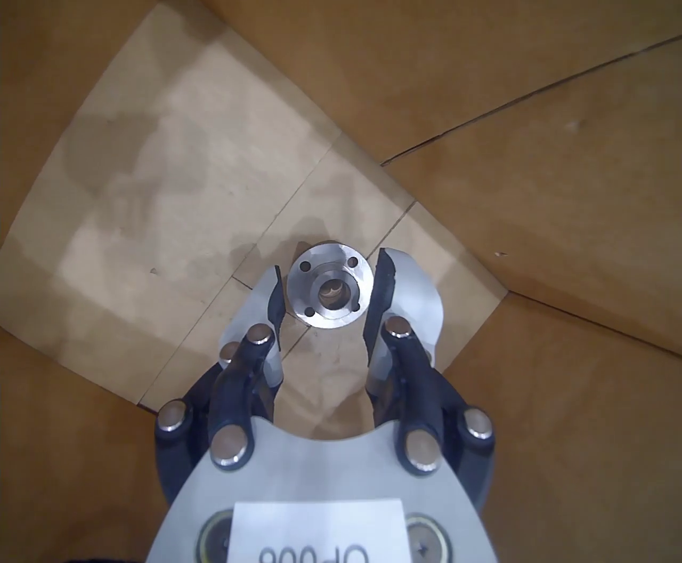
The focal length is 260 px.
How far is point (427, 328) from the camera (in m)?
0.095
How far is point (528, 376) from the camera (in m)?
0.143
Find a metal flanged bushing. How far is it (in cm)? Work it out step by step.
Pixel: (330, 280)
Edge pixels: (320, 327), (337, 243)
Size in the image = √((337 - 320)² + (327 - 243)²) = 86 px
Actual size ≈ 5.4 cm
Depth = focal length · actual size / size in the image = 260 · 5.4 / 86 = 16.3 cm
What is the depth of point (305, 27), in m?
0.091
